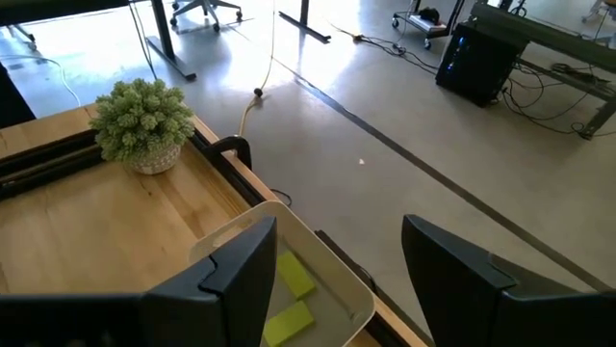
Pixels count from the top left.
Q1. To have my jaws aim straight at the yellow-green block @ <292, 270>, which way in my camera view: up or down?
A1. Down

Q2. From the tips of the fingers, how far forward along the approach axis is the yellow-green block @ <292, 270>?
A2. About 25.7 cm

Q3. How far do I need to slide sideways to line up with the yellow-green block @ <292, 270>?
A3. Left by 4.2 cm

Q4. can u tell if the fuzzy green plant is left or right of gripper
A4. Left

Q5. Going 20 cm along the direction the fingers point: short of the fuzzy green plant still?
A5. Yes

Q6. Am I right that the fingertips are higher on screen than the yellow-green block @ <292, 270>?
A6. Yes

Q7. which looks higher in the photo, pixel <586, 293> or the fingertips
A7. The fingertips

